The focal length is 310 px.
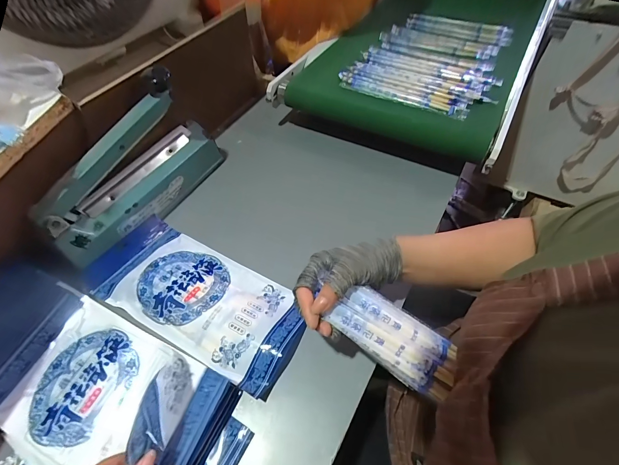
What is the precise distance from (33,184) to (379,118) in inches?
21.43

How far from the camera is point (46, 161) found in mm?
438

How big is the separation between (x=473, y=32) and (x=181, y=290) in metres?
0.79

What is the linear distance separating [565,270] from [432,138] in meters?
0.40

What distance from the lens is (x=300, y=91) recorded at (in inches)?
23.99

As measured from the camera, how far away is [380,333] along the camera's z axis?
32.3 centimetres

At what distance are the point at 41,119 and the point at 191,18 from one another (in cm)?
36.5

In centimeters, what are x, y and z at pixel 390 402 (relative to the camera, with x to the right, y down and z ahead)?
(11.6, 24.4, 44.7)

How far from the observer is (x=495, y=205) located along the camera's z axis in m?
1.16

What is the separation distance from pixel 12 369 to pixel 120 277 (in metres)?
0.15

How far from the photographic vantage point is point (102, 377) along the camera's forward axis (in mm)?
368

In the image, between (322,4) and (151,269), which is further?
(322,4)

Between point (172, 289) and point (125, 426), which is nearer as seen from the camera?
point (125, 426)

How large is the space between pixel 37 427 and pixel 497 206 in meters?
1.32

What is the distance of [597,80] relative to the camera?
30.04 inches

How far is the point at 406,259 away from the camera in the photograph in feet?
1.19

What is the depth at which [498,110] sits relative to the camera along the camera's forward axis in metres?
0.55

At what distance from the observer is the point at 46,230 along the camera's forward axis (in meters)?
0.40

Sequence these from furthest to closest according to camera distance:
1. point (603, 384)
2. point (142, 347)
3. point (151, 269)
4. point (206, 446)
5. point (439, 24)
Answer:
point (439, 24), point (151, 269), point (142, 347), point (206, 446), point (603, 384)

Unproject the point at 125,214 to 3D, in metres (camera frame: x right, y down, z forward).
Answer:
(-0.279, -0.027, 0.472)

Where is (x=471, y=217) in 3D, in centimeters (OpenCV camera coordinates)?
(58.5, -5.5, 112.0)

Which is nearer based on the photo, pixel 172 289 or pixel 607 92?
pixel 172 289

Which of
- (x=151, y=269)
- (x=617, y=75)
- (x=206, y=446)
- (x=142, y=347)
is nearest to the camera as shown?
(x=206, y=446)
